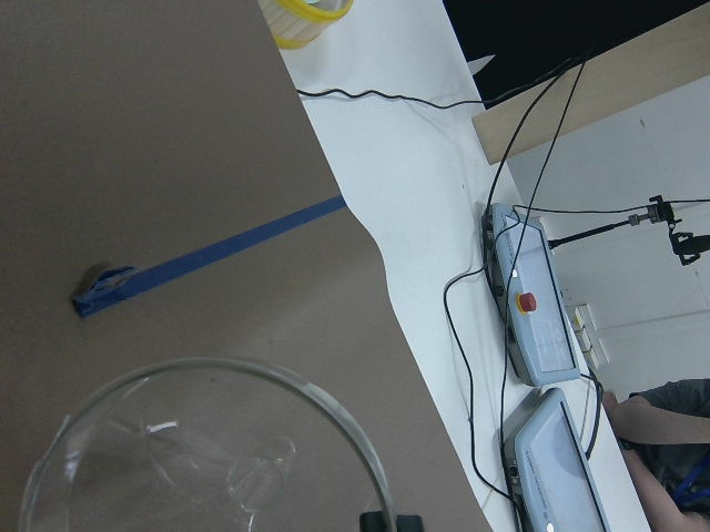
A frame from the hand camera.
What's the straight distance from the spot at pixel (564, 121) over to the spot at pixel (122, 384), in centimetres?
89.1

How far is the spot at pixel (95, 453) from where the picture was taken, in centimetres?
19.0

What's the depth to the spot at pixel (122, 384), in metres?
0.204

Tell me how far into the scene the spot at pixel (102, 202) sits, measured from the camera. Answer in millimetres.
223

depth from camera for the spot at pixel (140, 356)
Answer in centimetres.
21.2

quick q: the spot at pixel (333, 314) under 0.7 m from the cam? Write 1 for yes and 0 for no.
1

